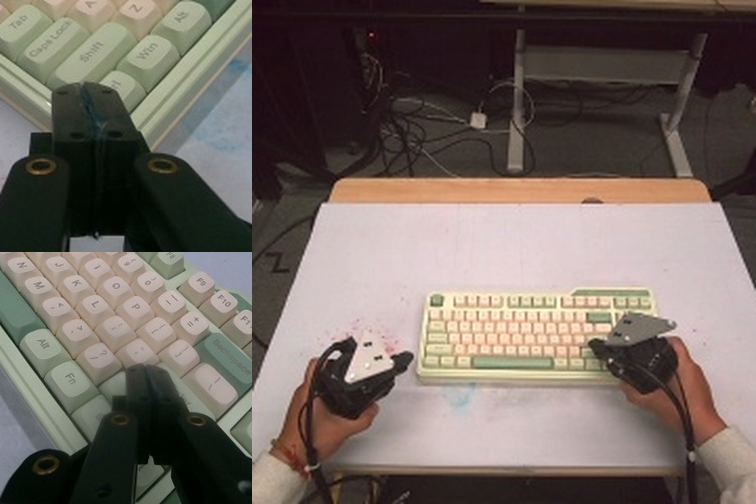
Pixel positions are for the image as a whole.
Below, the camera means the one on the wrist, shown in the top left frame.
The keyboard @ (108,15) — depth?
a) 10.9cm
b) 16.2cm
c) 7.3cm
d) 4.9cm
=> b
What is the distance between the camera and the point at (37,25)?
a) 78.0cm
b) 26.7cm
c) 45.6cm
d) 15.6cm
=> d
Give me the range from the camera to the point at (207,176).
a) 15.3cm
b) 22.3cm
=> a
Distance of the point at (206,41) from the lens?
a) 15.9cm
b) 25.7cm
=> a
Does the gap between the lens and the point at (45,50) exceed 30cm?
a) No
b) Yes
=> a
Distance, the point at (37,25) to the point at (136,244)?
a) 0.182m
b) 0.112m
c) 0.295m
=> b
